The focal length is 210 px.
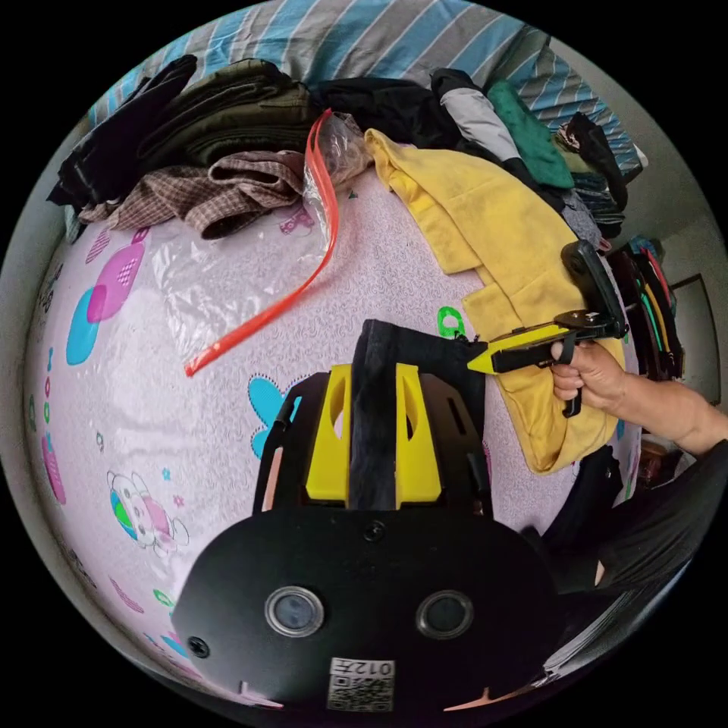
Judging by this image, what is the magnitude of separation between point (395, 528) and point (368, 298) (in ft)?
0.671

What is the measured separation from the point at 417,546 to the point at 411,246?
0.867ft

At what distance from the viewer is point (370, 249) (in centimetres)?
22.1

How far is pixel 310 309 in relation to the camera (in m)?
0.215

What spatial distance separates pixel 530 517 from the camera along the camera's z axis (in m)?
0.297

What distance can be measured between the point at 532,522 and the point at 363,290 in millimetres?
545

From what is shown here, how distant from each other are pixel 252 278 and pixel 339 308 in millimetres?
113

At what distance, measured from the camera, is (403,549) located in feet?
0.140

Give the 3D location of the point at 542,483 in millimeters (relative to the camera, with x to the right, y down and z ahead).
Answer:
(364, 234, 315)

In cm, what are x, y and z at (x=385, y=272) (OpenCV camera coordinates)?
(2.0, -10.7, 21.9)

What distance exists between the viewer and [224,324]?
21.2 cm

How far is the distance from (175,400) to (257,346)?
0.145m

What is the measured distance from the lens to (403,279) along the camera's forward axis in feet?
0.717

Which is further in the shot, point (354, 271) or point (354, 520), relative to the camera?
point (354, 271)

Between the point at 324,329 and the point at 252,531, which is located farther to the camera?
the point at 324,329

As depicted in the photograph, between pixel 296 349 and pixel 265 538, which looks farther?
pixel 296 349

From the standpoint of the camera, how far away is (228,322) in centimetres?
21.2

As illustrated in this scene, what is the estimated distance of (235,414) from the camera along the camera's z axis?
0.677ft

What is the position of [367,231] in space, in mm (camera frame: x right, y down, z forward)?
(0, -165, 224)

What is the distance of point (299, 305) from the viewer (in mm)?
215

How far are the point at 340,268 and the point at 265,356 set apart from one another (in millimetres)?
124
